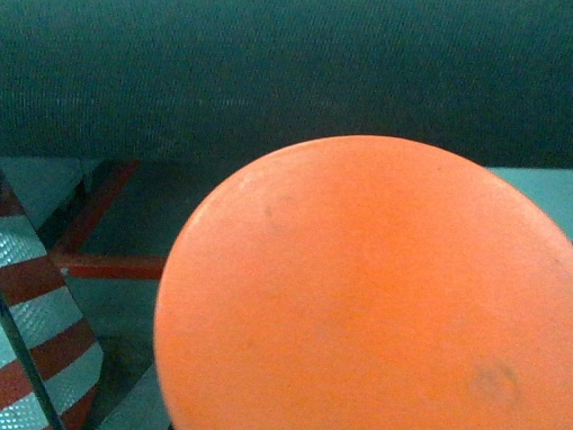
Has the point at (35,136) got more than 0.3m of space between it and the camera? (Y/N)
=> N
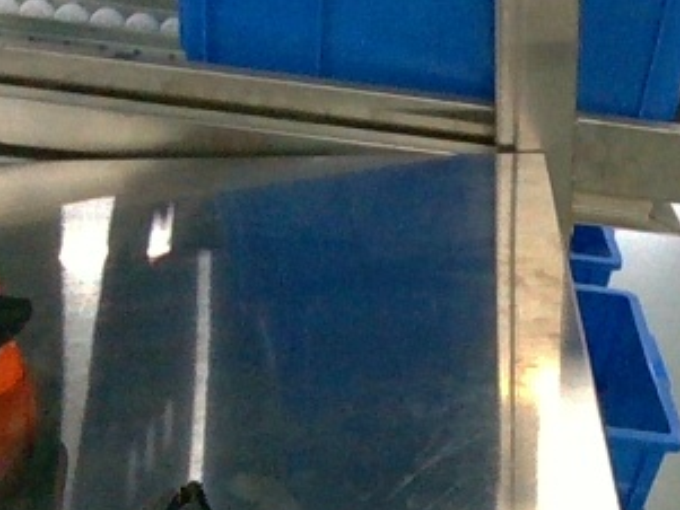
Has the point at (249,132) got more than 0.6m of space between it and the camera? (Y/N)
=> Y
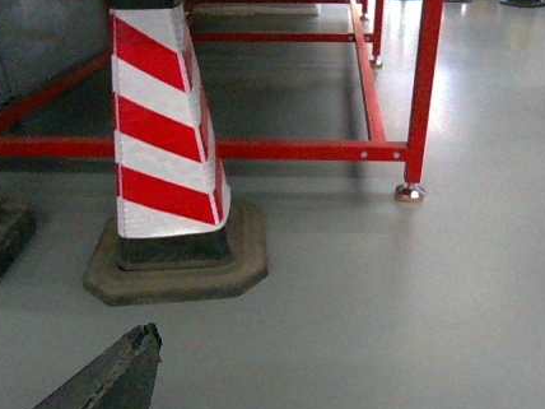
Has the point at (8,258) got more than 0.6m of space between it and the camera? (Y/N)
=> Y
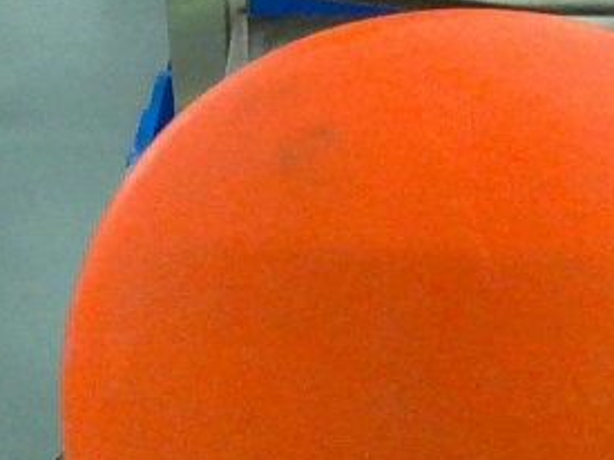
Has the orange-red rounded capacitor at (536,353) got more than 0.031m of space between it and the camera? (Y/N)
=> Y
